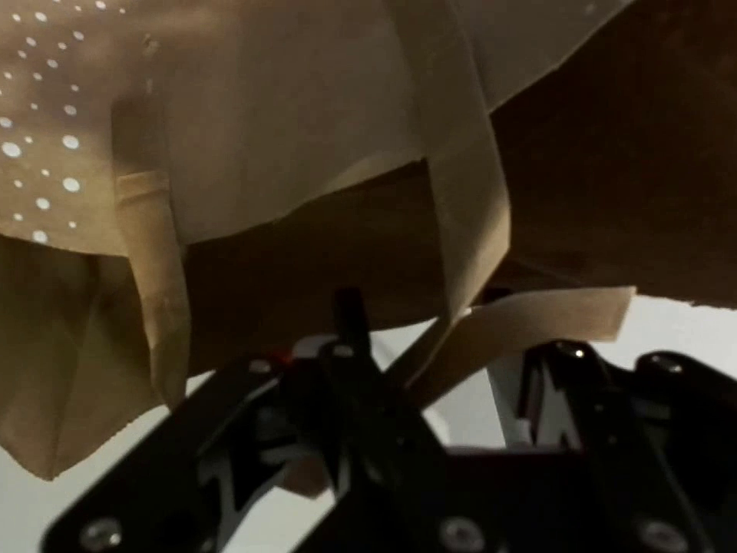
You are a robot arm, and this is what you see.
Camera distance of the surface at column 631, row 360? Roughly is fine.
about 63 centimeters

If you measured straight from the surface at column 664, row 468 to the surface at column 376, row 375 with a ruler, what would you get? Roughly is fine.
about 5 centimeters

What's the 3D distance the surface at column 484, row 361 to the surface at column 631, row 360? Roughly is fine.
about 57 centimeters

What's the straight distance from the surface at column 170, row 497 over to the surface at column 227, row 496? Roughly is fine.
about 2 centimeters

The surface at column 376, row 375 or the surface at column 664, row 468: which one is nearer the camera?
the surface at column 664, row 468

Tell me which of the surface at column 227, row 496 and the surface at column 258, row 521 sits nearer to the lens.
the surface at column 227, row 496

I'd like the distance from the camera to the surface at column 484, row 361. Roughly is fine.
about 13 centimeters

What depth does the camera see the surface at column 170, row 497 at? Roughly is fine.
about 8 centimeters

